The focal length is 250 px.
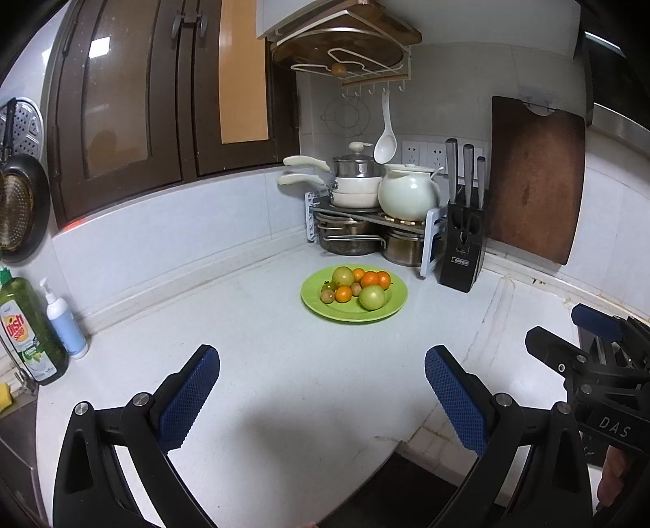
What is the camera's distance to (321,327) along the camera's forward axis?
438mm

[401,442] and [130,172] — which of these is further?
[130,172]

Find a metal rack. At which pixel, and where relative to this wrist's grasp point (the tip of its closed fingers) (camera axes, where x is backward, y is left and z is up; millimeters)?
(372, 217), offset (-479, -128, 181)

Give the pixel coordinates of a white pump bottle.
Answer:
[65,325]

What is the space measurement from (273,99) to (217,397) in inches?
31.06

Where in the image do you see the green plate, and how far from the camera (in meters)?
(389, 308), 0.454 meters

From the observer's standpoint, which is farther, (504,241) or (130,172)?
(504,241)

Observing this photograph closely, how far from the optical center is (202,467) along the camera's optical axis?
20.2cm

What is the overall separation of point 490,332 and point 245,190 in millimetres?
657

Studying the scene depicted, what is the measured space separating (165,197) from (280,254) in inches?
14.61

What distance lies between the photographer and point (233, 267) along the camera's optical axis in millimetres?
645

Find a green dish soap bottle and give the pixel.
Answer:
(29, 329)

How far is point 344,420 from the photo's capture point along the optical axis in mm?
271

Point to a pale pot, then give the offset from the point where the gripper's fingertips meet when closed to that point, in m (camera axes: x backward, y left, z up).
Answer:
(408, 195), offset (-0.382, -0.192, 0.214)

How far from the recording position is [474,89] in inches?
16.72

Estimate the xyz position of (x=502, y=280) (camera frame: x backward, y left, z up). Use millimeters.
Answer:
(-546, -485, -14)

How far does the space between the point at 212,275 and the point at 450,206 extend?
58.7 centimetres

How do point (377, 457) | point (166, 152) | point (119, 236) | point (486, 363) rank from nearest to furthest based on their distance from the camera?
point (377, 457), point (486, 363), point (119, 236), point (166, 152)

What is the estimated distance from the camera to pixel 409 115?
0.599m

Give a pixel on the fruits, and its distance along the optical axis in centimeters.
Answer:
(358, 284), 50.8 centimeters

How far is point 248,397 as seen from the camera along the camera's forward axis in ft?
0.998

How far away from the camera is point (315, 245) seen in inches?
31.31

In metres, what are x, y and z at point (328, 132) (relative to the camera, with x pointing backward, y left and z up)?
(-0.693, -0.021, 0.450)
